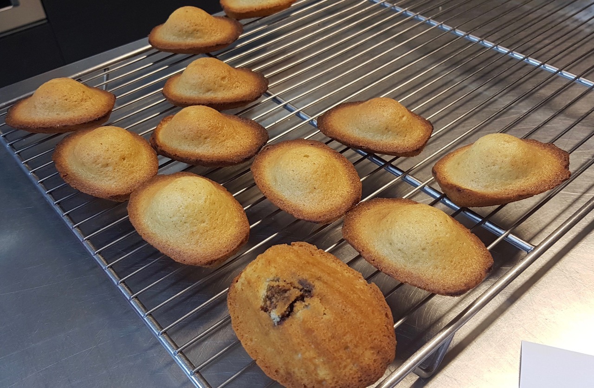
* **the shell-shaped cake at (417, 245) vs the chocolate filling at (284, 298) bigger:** shell-shaped cake
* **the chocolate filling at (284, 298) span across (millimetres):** 16
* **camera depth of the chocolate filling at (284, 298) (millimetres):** 314
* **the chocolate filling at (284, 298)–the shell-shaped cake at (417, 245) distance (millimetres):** 67
